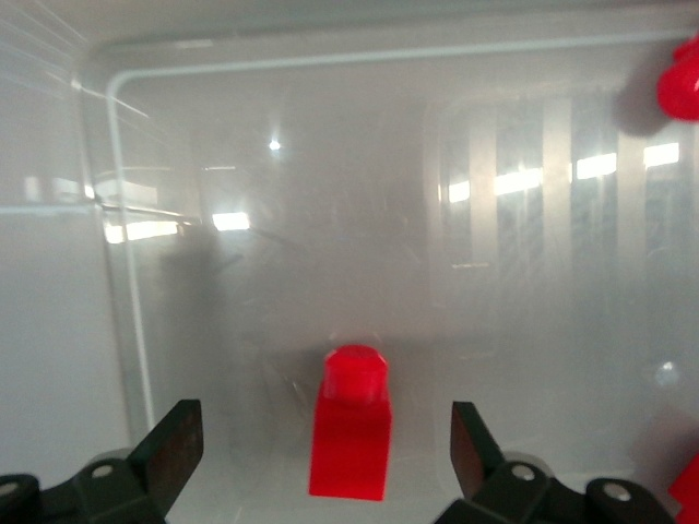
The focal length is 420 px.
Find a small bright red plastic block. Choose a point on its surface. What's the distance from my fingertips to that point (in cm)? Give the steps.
Where the fingertips would meet: at (326, 426), depth ~ 16.4 cm
Small bright red plastic block: at (353, 406), depth ~ 16.8 cm
Forward = object depth - fingertip depth = 16.8 - 16.4 = 0.4 cm
Right of the fingertips ~ 1.0 cm
Down from the fingertips ~ -0.6 cm
Distance = sqrt(forward**2 + right**2 + down**2) = sqrt(0.4**2 + 1.0**2 + (-0.6)**2) = 1.2 cm
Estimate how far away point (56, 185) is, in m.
0.194
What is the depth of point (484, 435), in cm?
12.4
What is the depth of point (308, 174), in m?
0.189
